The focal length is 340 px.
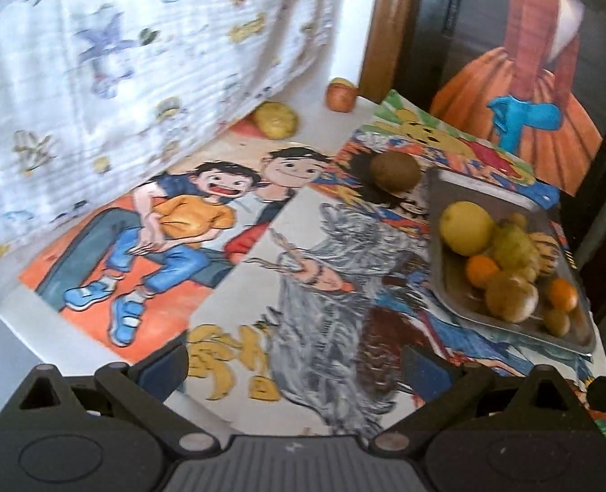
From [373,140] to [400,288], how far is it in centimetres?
34.1

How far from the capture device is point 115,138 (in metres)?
0.221

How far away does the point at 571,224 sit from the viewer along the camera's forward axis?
0.918 meters

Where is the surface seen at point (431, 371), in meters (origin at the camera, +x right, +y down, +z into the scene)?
(0.046, 0.044, 0.107)

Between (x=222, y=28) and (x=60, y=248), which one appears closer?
(x=60, y=248)

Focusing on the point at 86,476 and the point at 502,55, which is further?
the point at 502,55

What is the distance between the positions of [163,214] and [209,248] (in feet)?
0.213

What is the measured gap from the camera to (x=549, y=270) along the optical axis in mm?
288

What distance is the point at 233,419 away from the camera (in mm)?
155

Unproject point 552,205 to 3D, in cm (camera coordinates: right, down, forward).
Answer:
(41.4, -7.3, 43.6)

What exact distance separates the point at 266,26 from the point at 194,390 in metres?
0.386

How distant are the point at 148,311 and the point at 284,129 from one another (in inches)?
13.04

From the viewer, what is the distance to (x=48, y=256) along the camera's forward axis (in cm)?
21.6

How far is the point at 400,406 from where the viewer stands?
17.6 cm

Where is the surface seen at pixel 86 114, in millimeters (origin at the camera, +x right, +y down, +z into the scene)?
(-154, -97, 189)

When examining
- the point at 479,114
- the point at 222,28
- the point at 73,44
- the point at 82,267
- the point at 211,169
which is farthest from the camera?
the point at 479,114

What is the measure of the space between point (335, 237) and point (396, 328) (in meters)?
0.105

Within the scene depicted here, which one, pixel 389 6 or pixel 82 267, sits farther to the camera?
pixel 389 6

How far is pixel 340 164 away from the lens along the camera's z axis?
43.2 centimetres

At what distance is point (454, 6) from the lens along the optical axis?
0.664m

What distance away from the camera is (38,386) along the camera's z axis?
6.3cm

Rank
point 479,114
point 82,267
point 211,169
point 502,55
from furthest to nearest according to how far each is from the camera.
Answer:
point 479,114, point 502,55, point 211,169, point 82,267

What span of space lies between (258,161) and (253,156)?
17 mm
